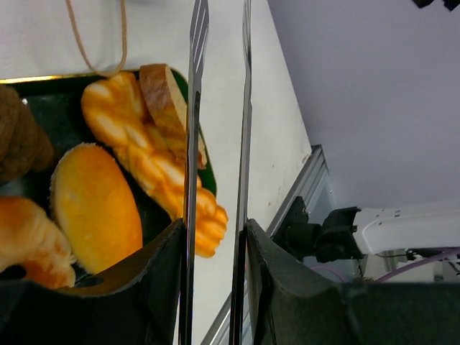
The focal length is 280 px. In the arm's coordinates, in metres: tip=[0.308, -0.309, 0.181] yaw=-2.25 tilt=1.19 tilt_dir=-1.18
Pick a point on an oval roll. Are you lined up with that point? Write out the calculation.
Oval roll: at (94, 207)
Spot straight below the gripper: (108, 215)
Error right in the picture ≈ -0.011 m
Error up in the picture ≈ 0.007 m
Picture right, in the arm's axes = (cos(yaw), sin(yaw)) = (cos(-2.25), sin(-2.25)) = (-0.628, -0.778)
Picture up, in the arm's axes = (-sin(yaw), cos(yaw)) = (0.778, -0.628)
Move = error right × picture right + error up × picture up = -0.011 × (-0.628, -0.778) + 0.007 × (0.778, -0.628) = (0.012, 0.004) m
Target = tip + move = (0.308, -0.309) + (0.012, 0.004) = (0.320, -0.305) m
Length of the move = √(0.012² + 0.004²) = 0.013 m
Lined up (within 0.02 m)? 0.013 < 0.02, so yes
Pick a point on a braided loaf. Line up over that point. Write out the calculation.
Braided loaf: at (147, 159)
Spot straight below the gripper: (108, 215)
Error right in the picture ≈ 0.050 m
Error up in the picture ≈ 0.053 m
Picture right, in the arm's axes = (cos(yaw), sin(yaw)) = (cos(-2.25), sin(-2.25)) = (-0.628, -0.778)
Picture up, in the arm's axes = (-sin(yaw), cos(yaw)) = (0.778, -0.628)
Move = error right × picture right + error up × picture up = 0.050 × (-0.628, -0.778) + 0.053 × (0.778, -0.628) = (0.010, -0.072) m
Target = tip + move = (0.308, -0.309) + (0.010, -0.072) = (0.318, -0.381) m
Length of the move = √(0.010² + (-0.072)²) = 0.073 m
Lined up to begin with (within 0.02 m)? 0.073 ≥ 0.02, so no
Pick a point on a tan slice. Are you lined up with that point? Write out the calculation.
Tan slice: at (164, 94)
Spot straight below the gripper: (108, 215)
Error right in the picture ≈ 0.039 m
Error up in the picture ≈ 0.108 m
Picture right, in the arm's axes = (cos(yaw), sin(yaw)) = (cos(-2.25), sin(-2.25)) = (-0.628, -0.778)
Picture up, in the arm's axes = (-sin(yaw), cos(yaw)) = (0.778, -0.628)
Move = error right × picture right + error up × picture up = 0.039 × (-0.628, -0.778) + 0.108 × (0.778, -0.628) = (0.060, -0.098) m
Target = tip + move = (0.308, -0.309) + (0.060, -0.098) = (0.368, -0.407) m
Length of the move = √(0.060² + (-0.098)²) = 0.115 m
Lined up (within 0.02 m)? 0.115 ≥ 0.02, so no
